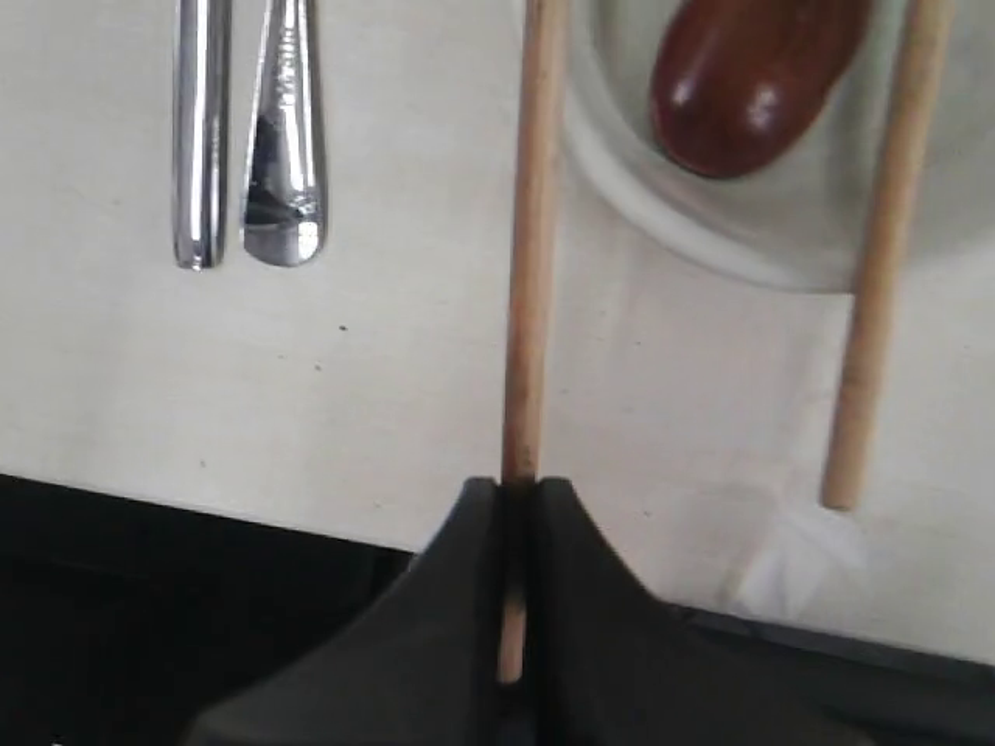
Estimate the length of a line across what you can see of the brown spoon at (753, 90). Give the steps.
Actual span ≈ 4.0 cm
Edges: (650, 90), (830, 90)
Span in the image = 830 - 650 = 180 px
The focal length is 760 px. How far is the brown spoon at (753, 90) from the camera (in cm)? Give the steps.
Distance from the camera = focal length · actual span / span in the image = 760 · 4.0 / 180 = 16.9 cm
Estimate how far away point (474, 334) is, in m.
0.20
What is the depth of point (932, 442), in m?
0.21
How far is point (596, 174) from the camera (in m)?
0.14
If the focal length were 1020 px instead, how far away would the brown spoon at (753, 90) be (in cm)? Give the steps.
Distance from the camera = focal length · actual span / span in the image = 1020 · 4.0 / 180 = 22.7 cm
